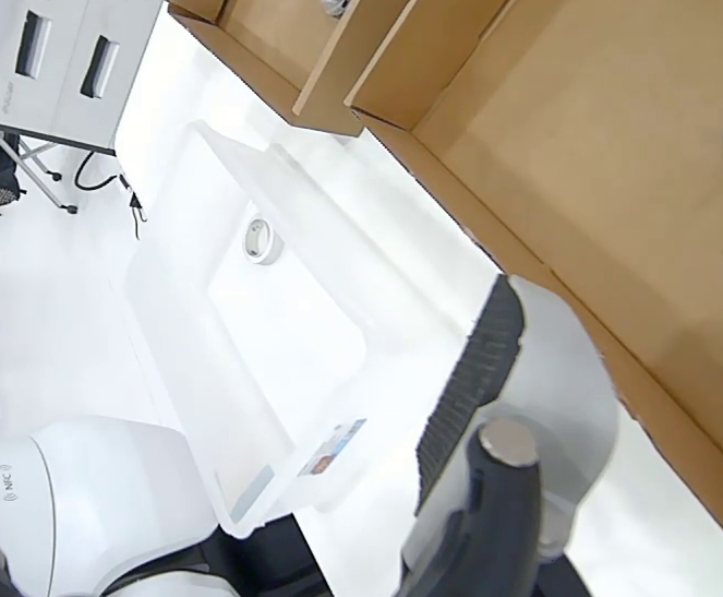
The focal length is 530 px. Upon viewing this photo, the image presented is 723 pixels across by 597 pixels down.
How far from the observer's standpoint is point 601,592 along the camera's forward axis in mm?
298

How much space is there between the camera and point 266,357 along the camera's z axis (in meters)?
0.499

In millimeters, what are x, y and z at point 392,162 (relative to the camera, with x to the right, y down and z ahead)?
(20, -105, 418)

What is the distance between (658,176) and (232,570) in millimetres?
519

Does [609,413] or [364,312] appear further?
[364,312]

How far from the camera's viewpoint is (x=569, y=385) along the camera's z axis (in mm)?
85

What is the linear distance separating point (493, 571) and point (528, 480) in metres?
0.014

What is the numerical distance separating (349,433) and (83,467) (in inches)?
11.66

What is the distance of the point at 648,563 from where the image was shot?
0.287m

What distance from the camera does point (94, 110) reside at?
3.219 ft

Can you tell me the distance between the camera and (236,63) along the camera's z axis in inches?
18.79

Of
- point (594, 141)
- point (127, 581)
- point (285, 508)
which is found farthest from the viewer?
point (127, 581)

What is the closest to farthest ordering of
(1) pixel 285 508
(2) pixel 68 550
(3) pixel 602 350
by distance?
(3) pixel 602 350
(1) pixel 285 508
(2) pixel 68 550

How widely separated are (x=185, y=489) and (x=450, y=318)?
13.46 inches

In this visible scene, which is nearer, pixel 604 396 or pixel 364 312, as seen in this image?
pixel 604 396

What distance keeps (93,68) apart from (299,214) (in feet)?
2.593

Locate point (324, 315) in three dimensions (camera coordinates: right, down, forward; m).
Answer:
(-0.036, 0.016, 0.455)

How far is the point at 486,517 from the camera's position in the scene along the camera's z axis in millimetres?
72

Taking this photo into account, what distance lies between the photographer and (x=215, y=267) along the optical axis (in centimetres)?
55.8

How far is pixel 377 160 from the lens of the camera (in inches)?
16.87

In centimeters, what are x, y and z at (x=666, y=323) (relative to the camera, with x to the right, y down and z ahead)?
(14.8, 1.3, 28.8)

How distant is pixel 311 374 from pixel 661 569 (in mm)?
270

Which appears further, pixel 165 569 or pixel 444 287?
pixel 165 569
